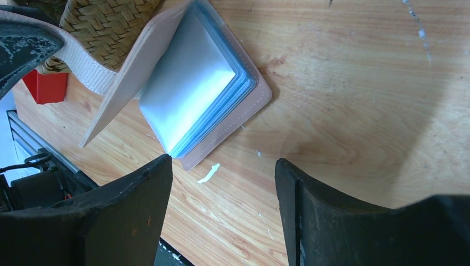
Operator: What is the separation between the fingertips and the card holder at <188, 94> (mm)? Tell me briefly.
Robot: Approximately 53 mm.
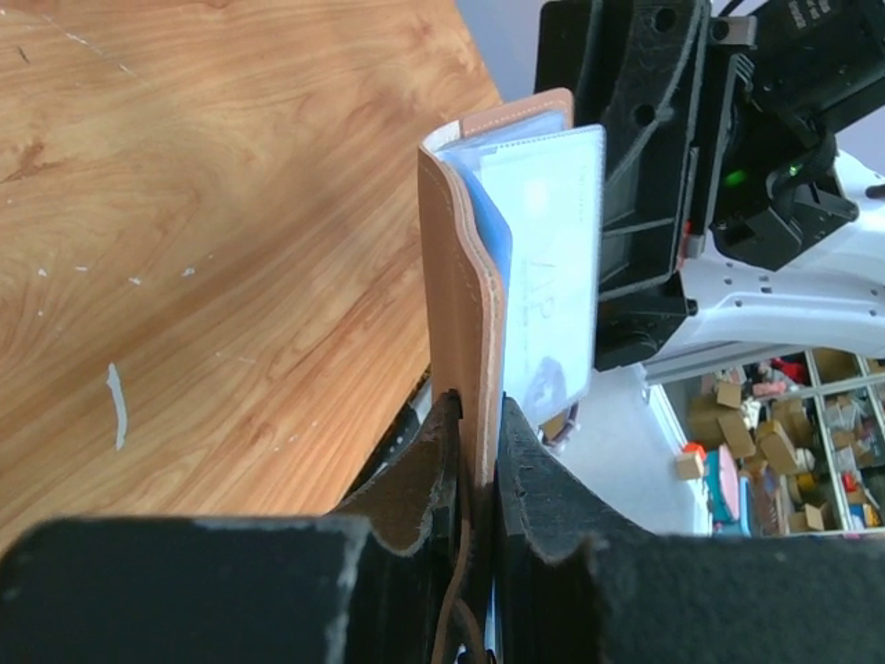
Operator: What is the separation between the fingertips and the pale plastic cards at <553, 264> (mm)? Tell me briefly.
Robot: Approximately 50 mm.
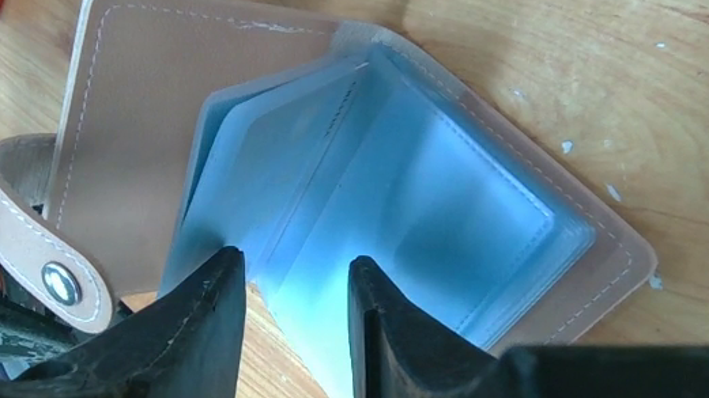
Operator: What is the separation between the fingertips and the blue-grey sleeves at <400, 194> (mm)? Tell me briefly.
Robot: Approximately 32 mm.
